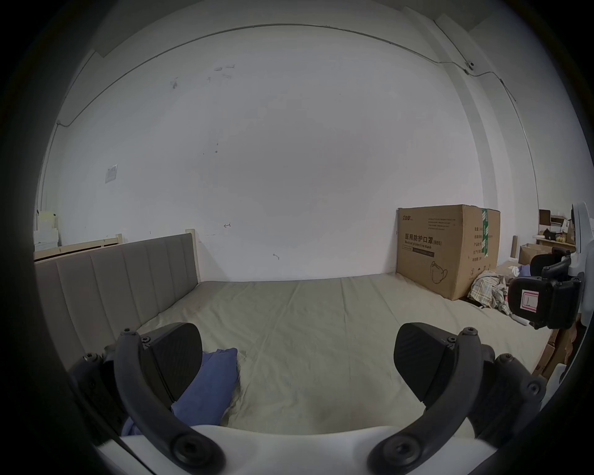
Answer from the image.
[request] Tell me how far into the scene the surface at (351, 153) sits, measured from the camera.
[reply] 114.5 cm
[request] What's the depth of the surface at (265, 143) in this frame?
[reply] 111.3 cm
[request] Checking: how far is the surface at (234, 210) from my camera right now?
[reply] 115.4 cm
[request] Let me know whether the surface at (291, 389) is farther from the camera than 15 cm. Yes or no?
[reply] Yes
